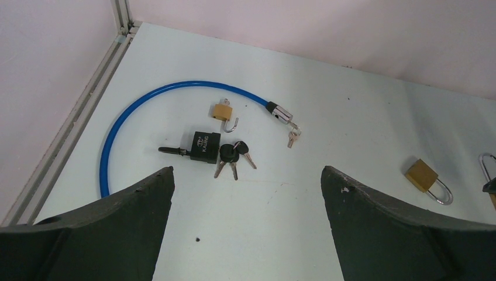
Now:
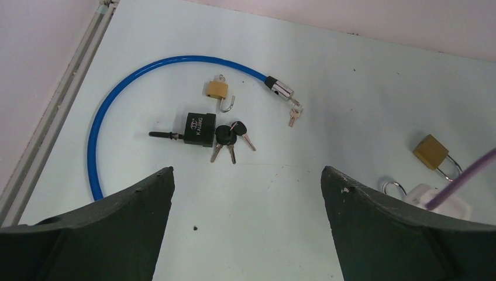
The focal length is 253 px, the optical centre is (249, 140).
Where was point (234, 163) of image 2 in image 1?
[236, 179]
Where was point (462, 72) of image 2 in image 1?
[448, 103]
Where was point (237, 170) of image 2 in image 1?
[239, 186]
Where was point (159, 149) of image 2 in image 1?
[167, 164]
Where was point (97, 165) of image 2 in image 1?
[108, 177]
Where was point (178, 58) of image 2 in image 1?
[187, 83]
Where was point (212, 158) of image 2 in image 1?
[216, 174]
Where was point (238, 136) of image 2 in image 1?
[240, 155]
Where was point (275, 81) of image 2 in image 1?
[276, 106]
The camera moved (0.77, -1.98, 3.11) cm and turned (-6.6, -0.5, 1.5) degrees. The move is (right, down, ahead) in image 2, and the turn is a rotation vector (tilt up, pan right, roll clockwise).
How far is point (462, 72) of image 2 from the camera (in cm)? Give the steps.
Match in image 1: (448, 103)
Lens distortion: small
Without the rotation = (448, 103) rotated by (6.6, 0.5, -1.5) degrees = (455, 67)
Parallax in x = 455 − 462 = -7 px, too small to triangulate
Estimated depth ≈ 66.5 cm
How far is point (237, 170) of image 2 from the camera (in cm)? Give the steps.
Match in image 1: (239, 186)
Lens distortion: small
Without the rotation = (239, 186) rotated by (6.6, 0.5, -1.5) degrees = (242, 157)
Parallax in y = 157 − 170 = -13 px
Pixels from centre = 157 − 140 = 17 px
Depth = (focal length × move down − pixels from centre × move ahead) / parallax = (253 × (-1.98) − 17 × 3.11) / (-13) = (-500.94 − 52.87) / (-13) = -553.81 / (-13) = 42.6 cm
